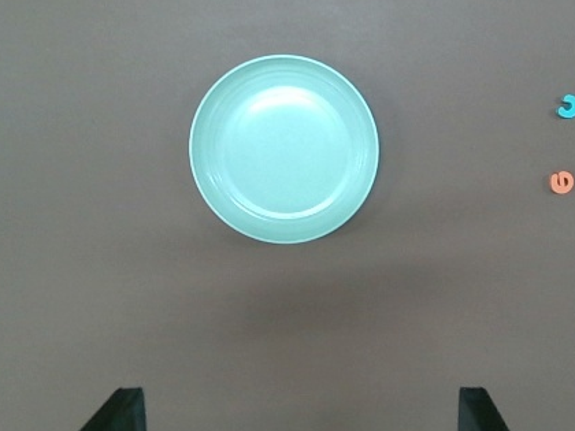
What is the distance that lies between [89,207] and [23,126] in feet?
0.359

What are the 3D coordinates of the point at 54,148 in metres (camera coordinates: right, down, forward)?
(-0.252, -0.073, 0.597)

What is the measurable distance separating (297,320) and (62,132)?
33.2cm

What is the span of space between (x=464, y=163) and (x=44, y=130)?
458mm

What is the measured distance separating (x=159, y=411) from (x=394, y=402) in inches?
11.07

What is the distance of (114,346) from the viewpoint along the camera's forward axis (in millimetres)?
640

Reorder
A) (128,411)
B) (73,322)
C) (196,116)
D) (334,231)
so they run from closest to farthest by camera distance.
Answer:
(128,411) → (196,116) → (334,231) → (73,322)

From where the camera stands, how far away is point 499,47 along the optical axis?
54.2 centimetres

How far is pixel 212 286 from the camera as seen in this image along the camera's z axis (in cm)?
61.7

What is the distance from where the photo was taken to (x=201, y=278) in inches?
24.26

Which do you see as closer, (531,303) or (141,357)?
(531,303)

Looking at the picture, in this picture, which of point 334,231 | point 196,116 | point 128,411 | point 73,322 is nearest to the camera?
point 128,411

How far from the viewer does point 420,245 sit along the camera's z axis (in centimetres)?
59.1

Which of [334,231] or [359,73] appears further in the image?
[334,231]

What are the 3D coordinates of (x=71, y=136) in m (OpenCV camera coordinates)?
(-0.232, -0.086, 0.592)

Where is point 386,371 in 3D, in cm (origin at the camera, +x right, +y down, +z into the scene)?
(11.8, 18.5, 62.5)

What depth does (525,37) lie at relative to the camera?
1.765 ft

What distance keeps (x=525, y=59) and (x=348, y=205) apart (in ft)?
0.810

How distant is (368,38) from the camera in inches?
21.66

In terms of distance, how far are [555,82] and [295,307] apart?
1.252ft

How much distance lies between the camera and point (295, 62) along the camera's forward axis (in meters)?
0.541

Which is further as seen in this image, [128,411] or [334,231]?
[334,231]

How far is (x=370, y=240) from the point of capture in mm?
594
